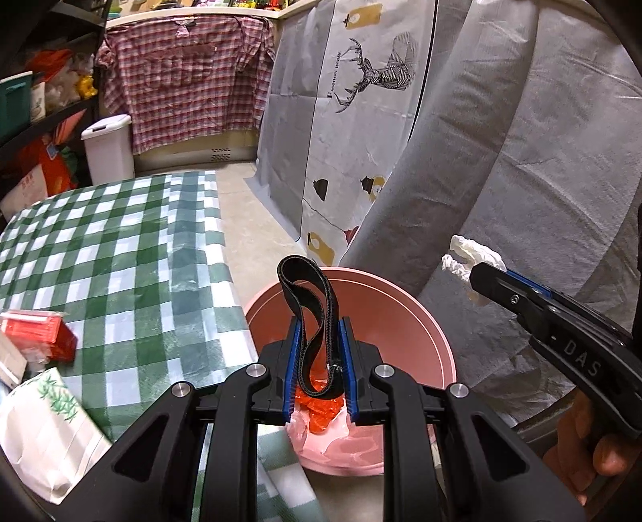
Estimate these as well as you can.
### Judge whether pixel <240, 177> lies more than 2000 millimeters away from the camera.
no

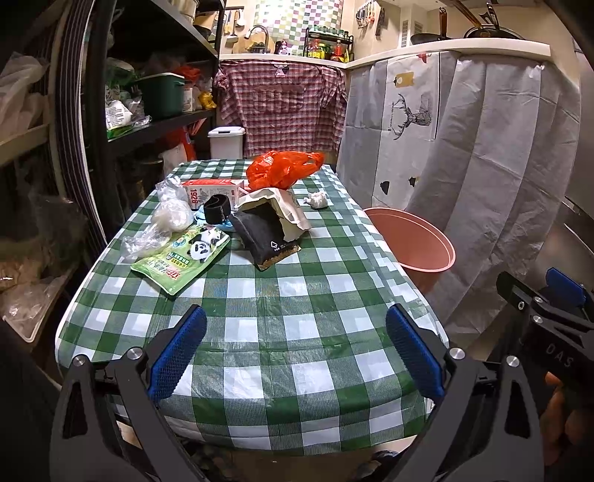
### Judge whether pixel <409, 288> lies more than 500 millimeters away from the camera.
no

